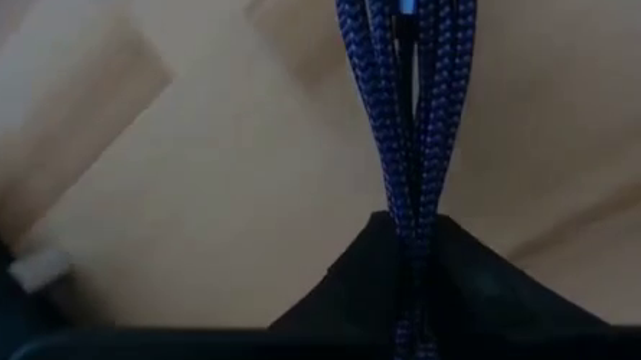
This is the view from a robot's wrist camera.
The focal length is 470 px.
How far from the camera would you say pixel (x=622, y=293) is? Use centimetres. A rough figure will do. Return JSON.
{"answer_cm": 10}
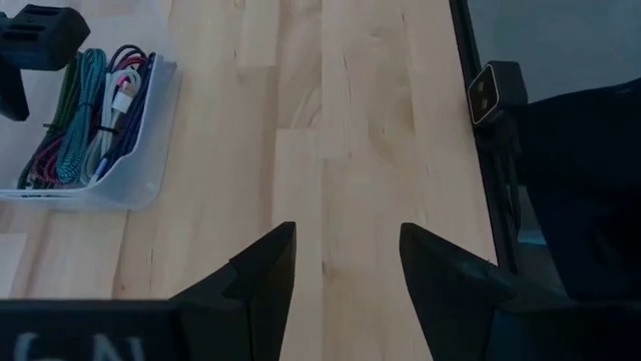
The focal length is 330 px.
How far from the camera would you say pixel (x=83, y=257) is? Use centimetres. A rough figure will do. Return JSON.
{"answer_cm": 29}
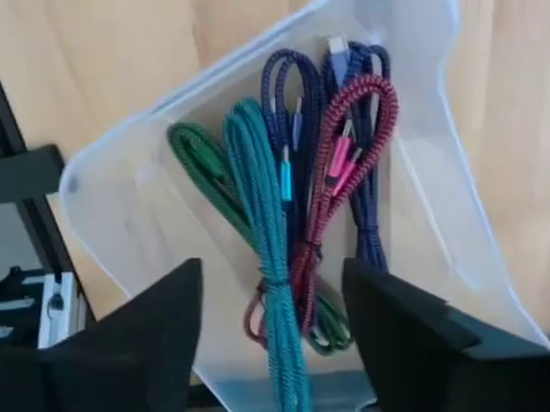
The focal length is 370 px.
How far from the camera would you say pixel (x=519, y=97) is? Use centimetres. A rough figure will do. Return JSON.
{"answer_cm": 19}
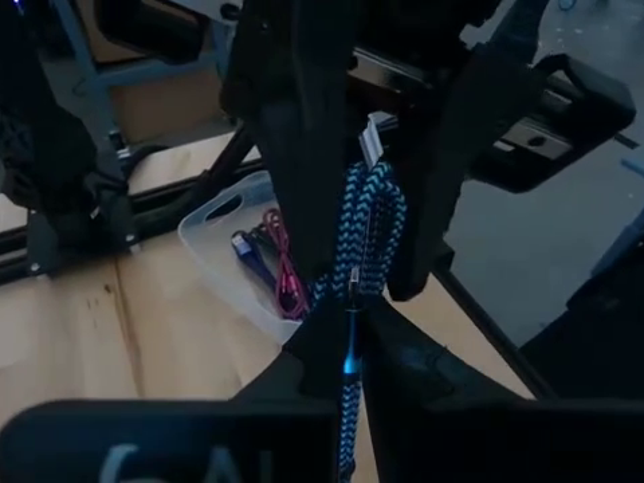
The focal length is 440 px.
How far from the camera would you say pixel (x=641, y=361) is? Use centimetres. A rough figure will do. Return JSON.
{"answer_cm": 67}
